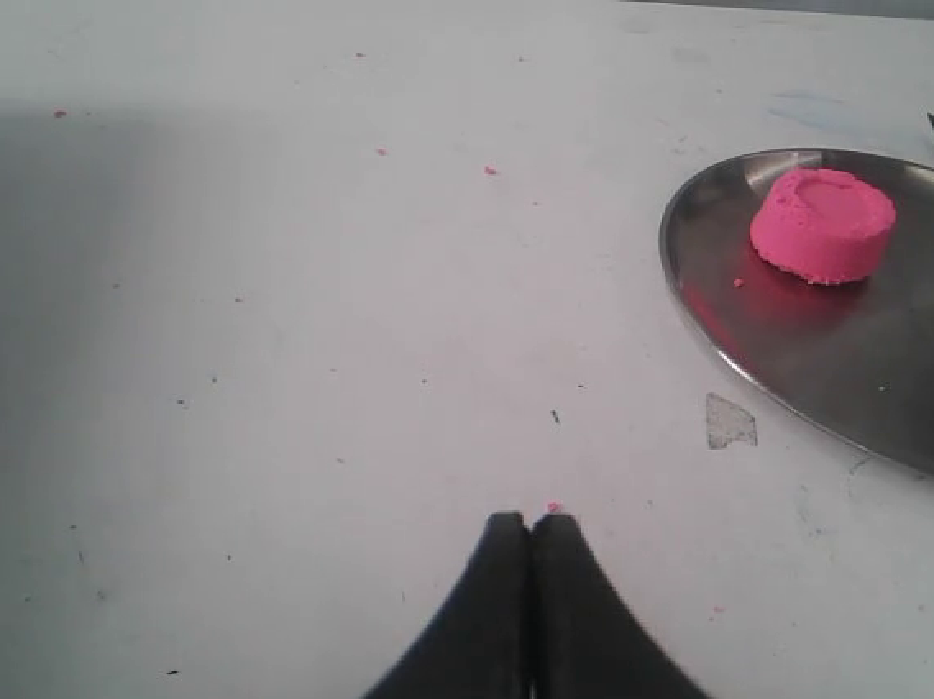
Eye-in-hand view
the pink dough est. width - 6.4 cm.
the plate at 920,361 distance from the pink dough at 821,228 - 7.7 cm.
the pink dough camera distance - 39.5 cm.
